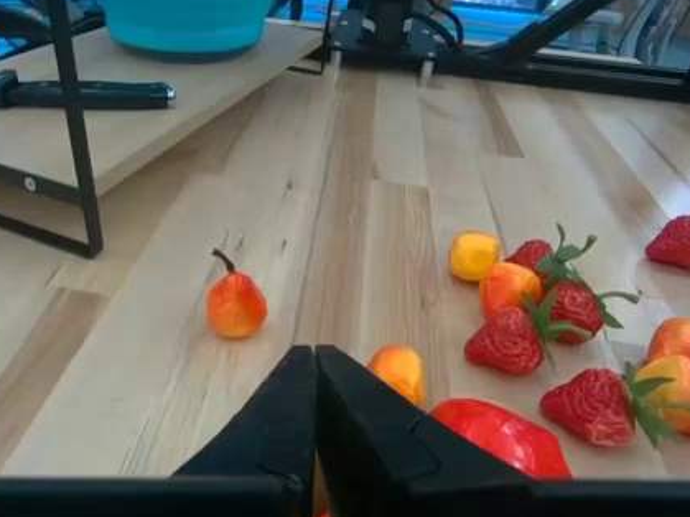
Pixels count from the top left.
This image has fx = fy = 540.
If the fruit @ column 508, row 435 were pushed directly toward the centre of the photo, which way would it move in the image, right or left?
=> left
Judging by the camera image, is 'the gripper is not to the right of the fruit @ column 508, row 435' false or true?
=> true
